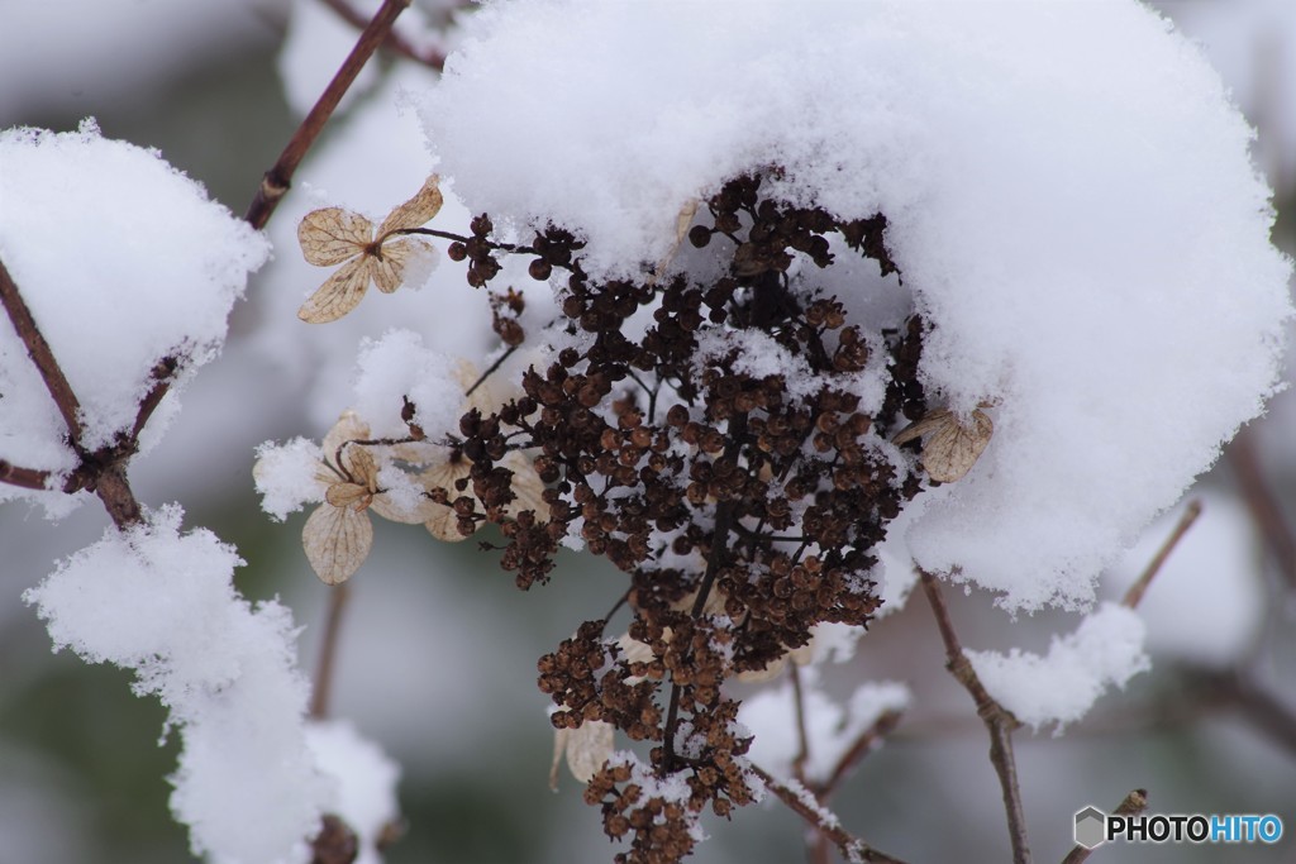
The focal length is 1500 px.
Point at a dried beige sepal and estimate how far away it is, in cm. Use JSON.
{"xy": [362, 252], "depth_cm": 21.5}
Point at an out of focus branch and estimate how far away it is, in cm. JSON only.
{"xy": [1162, 554], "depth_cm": 26.9}
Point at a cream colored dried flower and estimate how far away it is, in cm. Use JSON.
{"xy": [349, 504], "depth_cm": 22.2}
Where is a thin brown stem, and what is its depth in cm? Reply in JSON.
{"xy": [328, 650], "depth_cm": 31.3}
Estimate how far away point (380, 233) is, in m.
0.21
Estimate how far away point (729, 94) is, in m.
0.20
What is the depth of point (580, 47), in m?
0.20
